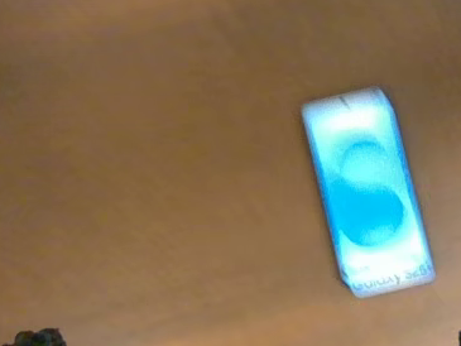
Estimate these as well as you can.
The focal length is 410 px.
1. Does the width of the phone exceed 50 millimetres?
Yep
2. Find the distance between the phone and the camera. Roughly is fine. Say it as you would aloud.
Three hundred forty-nine millimetres
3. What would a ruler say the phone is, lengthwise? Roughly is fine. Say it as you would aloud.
One hundred seventy-three millimetres
